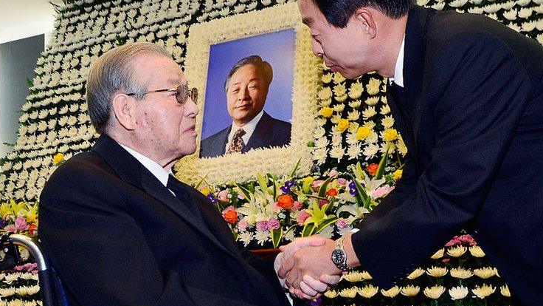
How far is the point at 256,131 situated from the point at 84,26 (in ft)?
9.06

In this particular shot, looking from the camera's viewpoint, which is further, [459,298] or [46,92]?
[46,92]

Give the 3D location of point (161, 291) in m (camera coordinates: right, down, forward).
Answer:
(-0.29, 0.36, 1.77)

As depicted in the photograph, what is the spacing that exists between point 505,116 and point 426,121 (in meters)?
0.26

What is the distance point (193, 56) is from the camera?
587 centimetres

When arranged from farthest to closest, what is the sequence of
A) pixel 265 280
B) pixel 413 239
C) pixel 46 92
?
pixel 46 92, pixel 265 280, pixel 413 239

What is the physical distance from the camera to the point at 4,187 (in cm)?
660

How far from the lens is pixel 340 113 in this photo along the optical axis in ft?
16.4

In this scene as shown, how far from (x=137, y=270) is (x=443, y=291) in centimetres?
158

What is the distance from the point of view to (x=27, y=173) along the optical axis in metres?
6.46

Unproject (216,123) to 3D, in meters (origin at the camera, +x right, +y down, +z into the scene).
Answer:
(-0.45, -0.24, 5.49)

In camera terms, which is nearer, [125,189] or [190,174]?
[125,189]

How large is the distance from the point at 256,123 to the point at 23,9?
3.80 m

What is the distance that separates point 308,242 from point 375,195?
1.39m

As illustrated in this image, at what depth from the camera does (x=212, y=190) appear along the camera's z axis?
506cm

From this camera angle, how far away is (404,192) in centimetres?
240

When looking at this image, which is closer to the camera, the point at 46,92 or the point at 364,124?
the point at 364,124

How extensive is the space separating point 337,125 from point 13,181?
11.2ft

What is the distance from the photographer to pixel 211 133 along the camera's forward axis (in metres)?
5.48

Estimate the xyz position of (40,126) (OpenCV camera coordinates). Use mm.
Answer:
(-2252, -255, 6631)

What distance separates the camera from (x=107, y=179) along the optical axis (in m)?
1.98

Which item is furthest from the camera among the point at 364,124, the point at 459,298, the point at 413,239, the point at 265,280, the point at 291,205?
the point at 364,124

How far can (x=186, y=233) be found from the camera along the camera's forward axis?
2.04 meters
